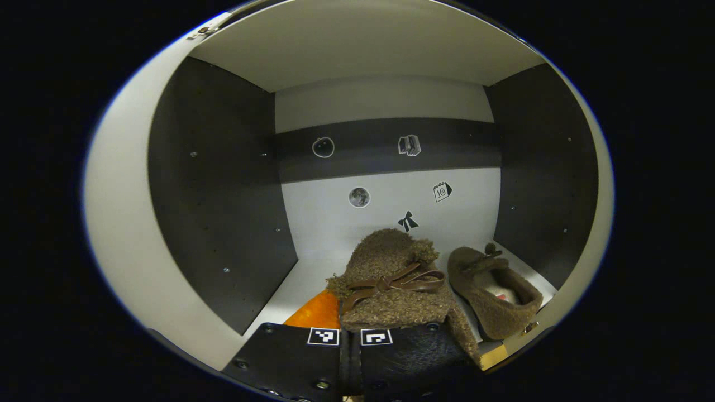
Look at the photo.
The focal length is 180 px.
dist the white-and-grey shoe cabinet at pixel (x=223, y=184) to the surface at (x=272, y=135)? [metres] ~0.186 metres
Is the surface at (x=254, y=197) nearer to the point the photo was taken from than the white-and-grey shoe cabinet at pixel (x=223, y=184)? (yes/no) no
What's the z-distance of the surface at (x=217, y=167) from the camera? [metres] About 0.161 metres from the camera.
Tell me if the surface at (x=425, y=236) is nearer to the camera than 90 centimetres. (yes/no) yes
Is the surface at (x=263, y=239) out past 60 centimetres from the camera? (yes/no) no
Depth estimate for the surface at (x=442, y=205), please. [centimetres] The surface at (x=442, y=205) sits about 36.0 centimetres away.
